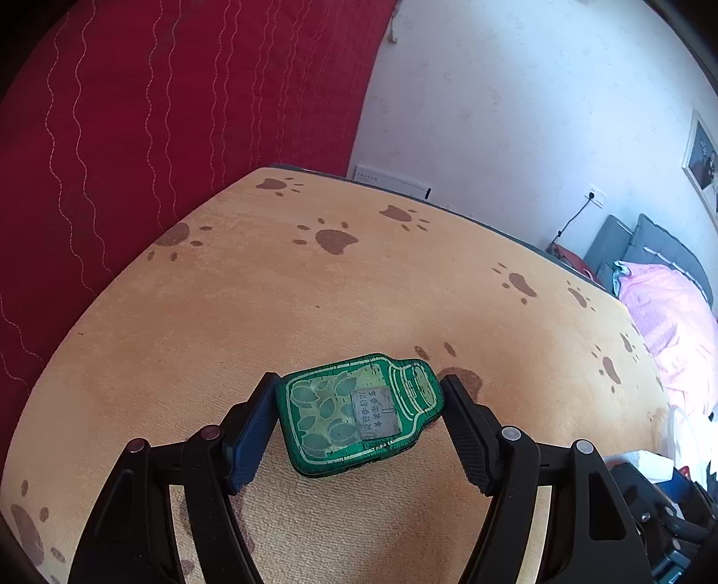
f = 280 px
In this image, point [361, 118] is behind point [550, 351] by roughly 94.6 cm.
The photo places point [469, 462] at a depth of 7.4 cm.
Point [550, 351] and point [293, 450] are 24.4 cm apart.
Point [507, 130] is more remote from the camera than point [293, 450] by 95.0 cm.
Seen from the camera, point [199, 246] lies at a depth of 20.8 cm.
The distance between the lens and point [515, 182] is 119.1 cm.
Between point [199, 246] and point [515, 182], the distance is 150.5 cm.
